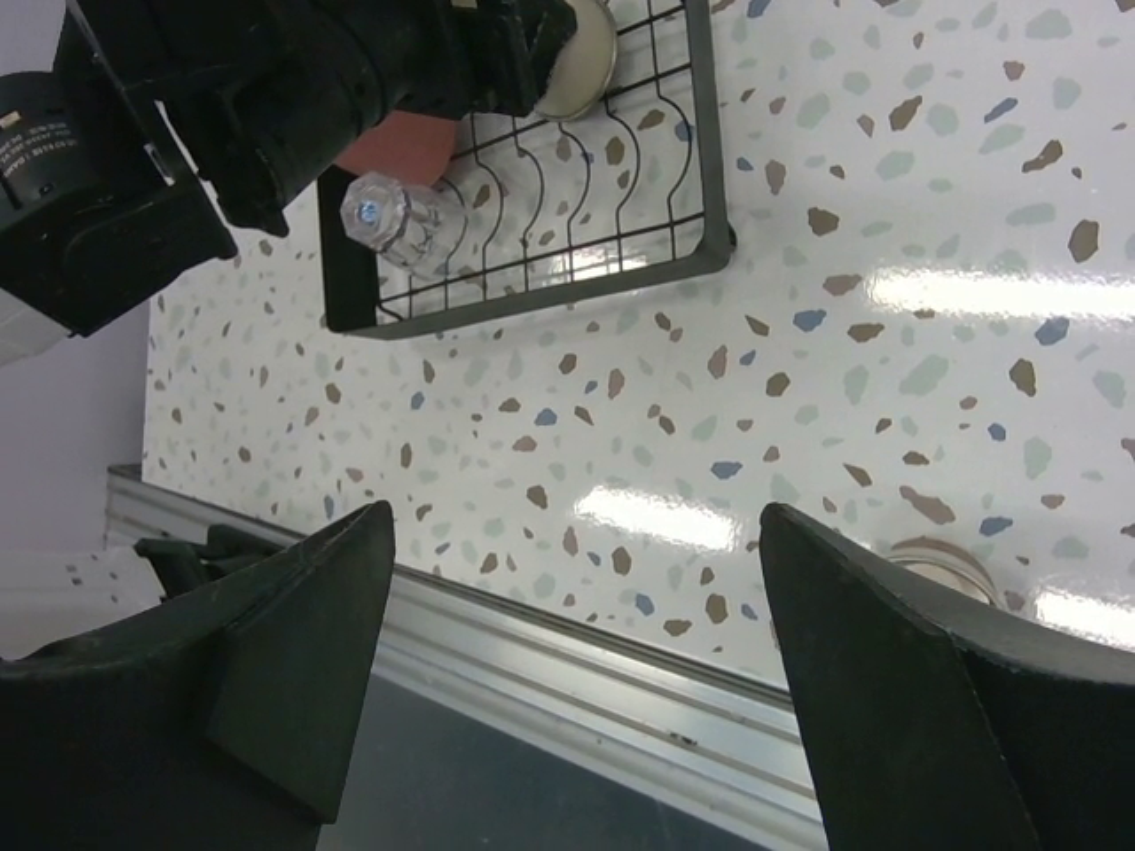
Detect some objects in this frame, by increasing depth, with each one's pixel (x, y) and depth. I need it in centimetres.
clear plastic bottle: [415, 229]; 45.9 cm
black wire dish rack: [630, 194]; 46.0 cm

